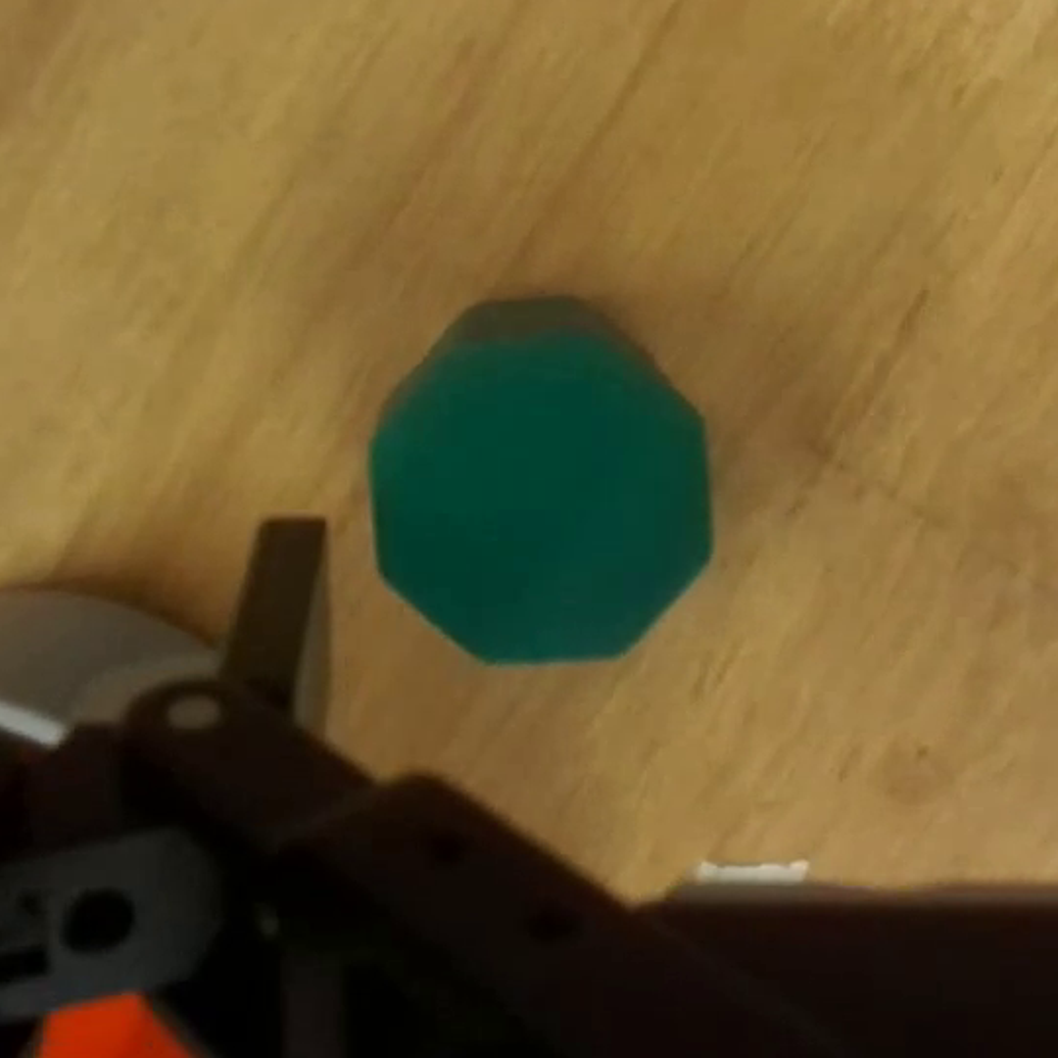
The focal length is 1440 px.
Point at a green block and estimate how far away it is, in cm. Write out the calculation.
Pixel: (539, 498)
Edge pixels: (409, 373), (671, 606)
Apparent span = sqrt((671 - 409)^2 + (606 - 373)^2) = 351 px
Actual span: about 3.9 cm
Distance from the camera = focal length * actual span / apparent span = 1440 * 3.9 / 351 = 16.0 cm
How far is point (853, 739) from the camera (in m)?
0.200
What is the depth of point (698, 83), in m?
0.187
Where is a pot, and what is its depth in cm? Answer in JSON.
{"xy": [4, 643], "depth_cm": 17.1}
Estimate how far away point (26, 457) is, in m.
0.199
